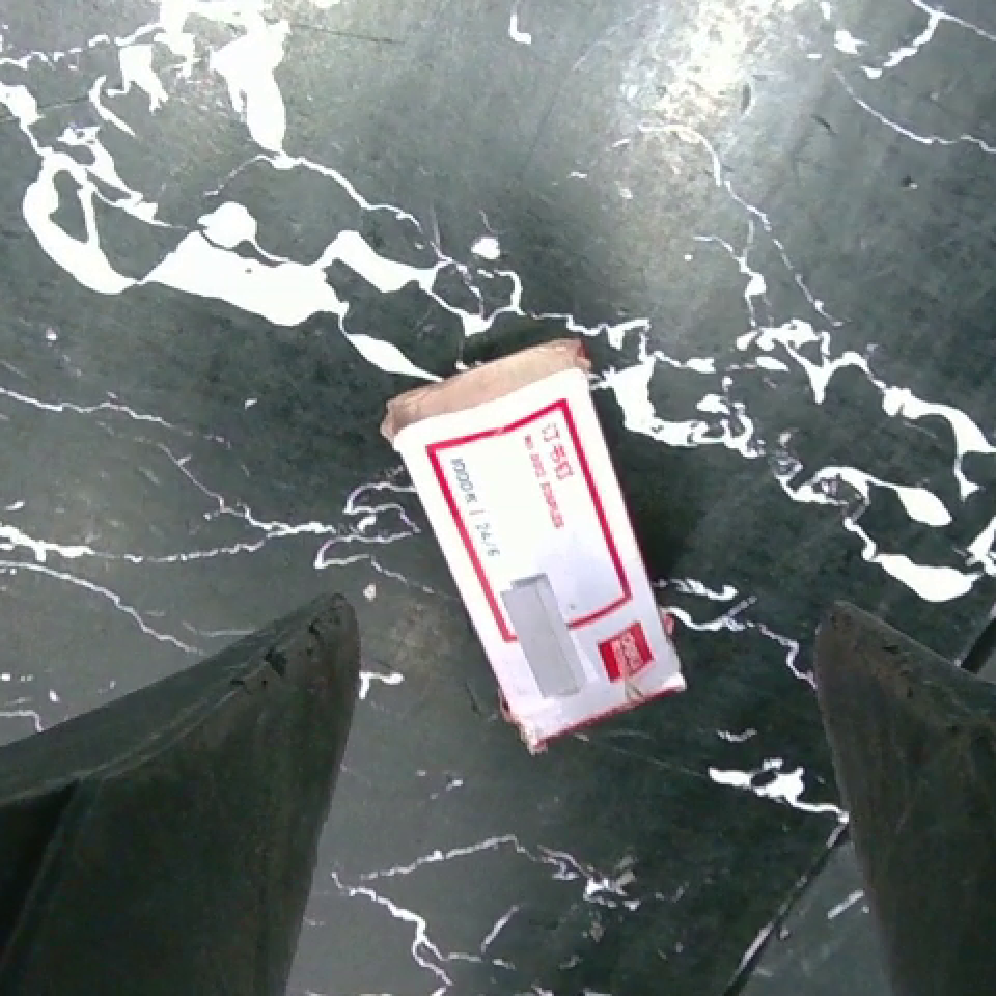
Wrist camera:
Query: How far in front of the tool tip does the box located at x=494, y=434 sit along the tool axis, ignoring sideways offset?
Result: 24 millimeters.
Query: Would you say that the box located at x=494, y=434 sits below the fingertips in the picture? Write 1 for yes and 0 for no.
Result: 0.
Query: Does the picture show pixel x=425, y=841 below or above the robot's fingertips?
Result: Below.
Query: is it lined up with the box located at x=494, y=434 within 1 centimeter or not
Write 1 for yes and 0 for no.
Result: 0
